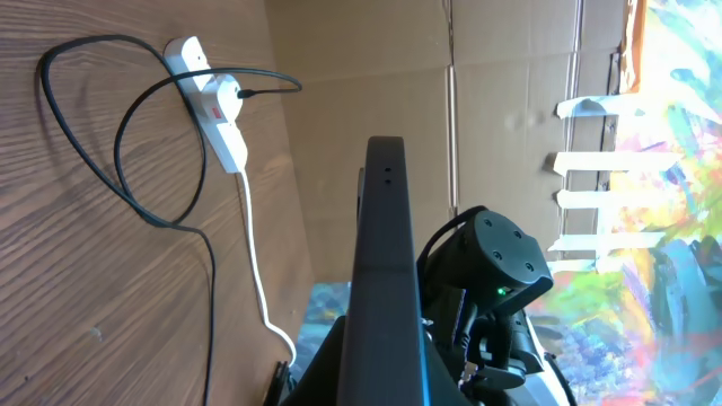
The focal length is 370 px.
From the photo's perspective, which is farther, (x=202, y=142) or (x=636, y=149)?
(x=636, y=149)

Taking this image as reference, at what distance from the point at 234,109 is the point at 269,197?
0.302 metres

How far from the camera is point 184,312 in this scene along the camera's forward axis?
43.8 centimetres

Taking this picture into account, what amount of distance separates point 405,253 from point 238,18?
2.492 ft

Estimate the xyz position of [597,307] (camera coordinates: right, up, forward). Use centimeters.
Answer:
(73.1, -32.1, 112.5)

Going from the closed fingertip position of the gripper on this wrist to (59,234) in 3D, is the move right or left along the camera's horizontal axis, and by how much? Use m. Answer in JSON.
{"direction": "left", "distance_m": 0.236}

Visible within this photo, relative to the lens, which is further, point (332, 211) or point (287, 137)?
point (332, 211)

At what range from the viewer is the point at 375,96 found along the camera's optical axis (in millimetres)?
933

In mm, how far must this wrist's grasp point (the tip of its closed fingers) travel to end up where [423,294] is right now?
175

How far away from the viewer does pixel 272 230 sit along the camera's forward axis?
78.2 cm

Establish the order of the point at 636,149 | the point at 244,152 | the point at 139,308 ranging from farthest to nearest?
the point at 636,149 > the point at 244,152 > the point at 139,308

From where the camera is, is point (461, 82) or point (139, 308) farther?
point (461, 82)

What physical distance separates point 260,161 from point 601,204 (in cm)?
92.5

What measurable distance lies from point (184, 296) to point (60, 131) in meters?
0.227

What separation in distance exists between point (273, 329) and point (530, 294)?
589mm

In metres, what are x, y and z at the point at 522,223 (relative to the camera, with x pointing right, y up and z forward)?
(0.461, -0.057, 1.045)

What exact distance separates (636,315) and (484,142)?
755mm

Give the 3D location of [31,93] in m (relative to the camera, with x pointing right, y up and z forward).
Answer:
(-0.248, 0.083, 0.272)

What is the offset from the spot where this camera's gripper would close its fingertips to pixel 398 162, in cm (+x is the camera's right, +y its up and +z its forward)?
(1.3, 4.7, 2.2)

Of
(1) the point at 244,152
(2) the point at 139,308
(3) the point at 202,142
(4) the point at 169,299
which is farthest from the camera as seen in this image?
(1) the point at 244,152

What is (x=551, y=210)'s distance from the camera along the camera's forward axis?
1.027 meters

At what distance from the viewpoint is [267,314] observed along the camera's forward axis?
2.344 ft

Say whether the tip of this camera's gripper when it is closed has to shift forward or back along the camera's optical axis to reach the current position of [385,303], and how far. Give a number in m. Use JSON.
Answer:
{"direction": "back", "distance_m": 0.022}

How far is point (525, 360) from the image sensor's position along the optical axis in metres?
0.293

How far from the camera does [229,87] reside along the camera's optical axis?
0.496m

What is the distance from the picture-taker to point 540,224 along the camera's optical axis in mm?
1044

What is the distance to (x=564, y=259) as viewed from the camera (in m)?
1.080
